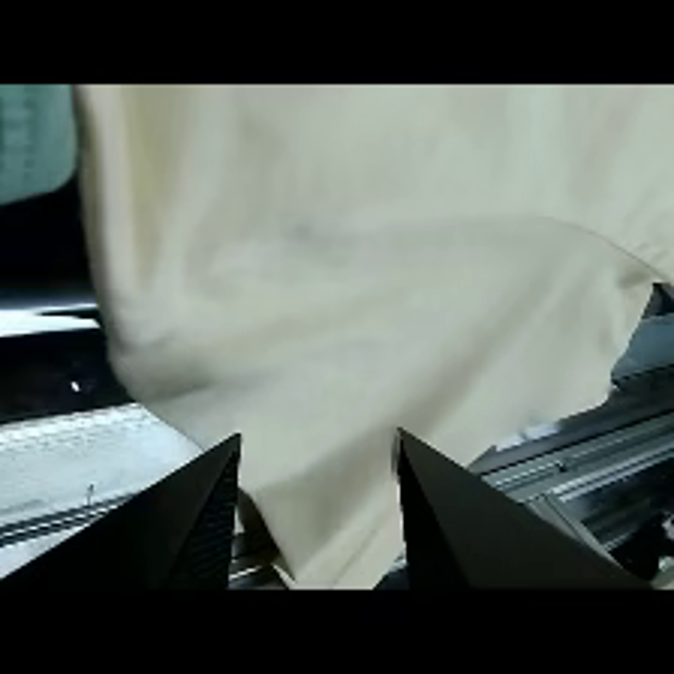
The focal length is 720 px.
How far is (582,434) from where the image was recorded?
1.330 feet

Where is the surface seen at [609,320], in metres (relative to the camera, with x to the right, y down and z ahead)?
(0.137, -0.013, 0.334)

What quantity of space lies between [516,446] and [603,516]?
0.638 ft

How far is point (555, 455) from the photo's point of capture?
0.386 m

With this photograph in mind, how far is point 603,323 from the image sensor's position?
0.334m

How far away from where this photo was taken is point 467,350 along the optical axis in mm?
285

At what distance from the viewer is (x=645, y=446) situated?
0.431 metres

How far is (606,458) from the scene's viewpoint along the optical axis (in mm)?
412

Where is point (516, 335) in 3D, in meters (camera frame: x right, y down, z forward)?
(0.083, -0.005, 0.297)

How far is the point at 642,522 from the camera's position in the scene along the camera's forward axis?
57.0 cm

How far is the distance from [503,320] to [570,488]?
0.151 metres

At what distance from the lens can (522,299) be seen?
0.291 metres

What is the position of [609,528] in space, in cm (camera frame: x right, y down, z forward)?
(22.1, 13.5, 54.1)

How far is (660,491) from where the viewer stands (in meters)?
0.537
